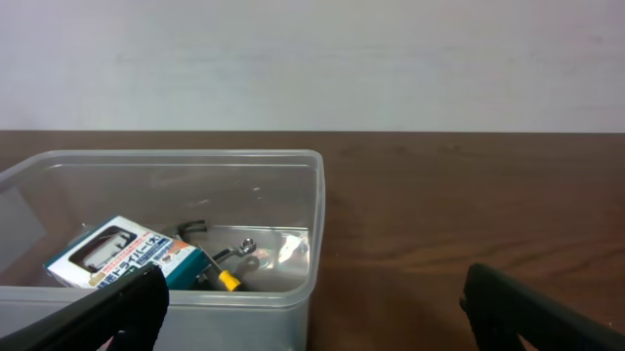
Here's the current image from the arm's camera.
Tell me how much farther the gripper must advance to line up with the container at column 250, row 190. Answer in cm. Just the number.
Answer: 24.7
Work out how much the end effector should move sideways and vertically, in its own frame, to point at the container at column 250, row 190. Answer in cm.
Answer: left: 6.9 / down: 9.5
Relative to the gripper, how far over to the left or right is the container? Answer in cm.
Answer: left: 6.9
